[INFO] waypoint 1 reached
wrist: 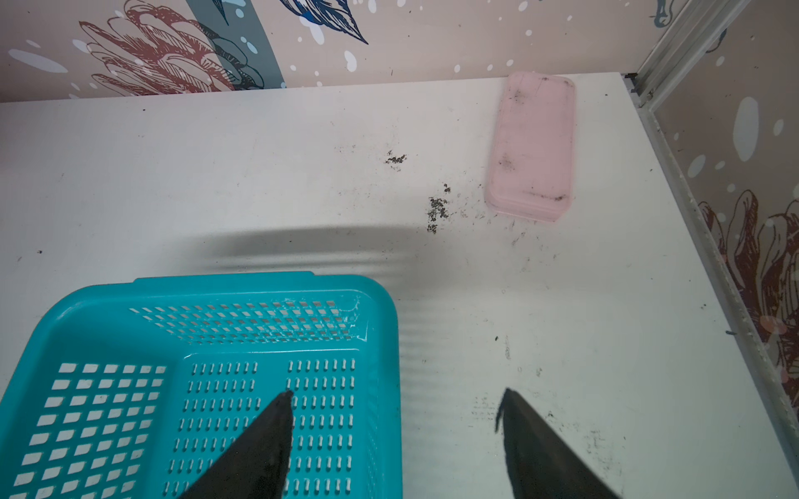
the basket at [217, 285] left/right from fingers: left 13.4 centimeters
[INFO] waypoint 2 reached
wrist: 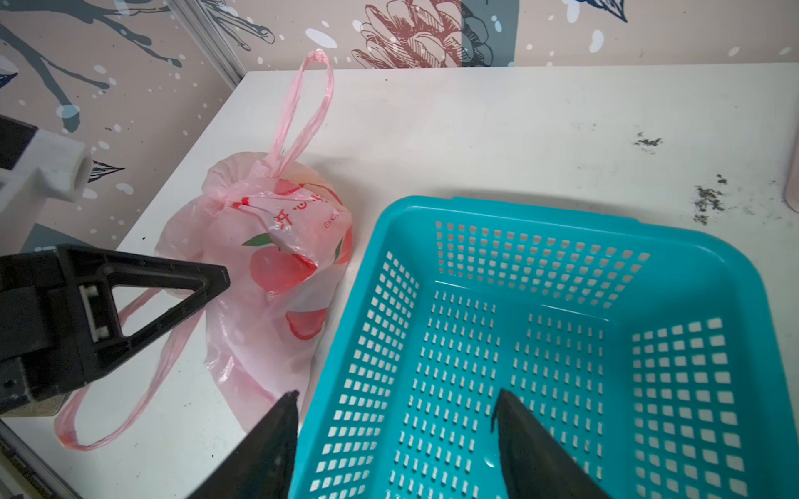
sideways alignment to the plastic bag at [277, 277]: left 10.4 centimeters
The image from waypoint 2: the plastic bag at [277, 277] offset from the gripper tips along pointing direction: 14.7 centimeters
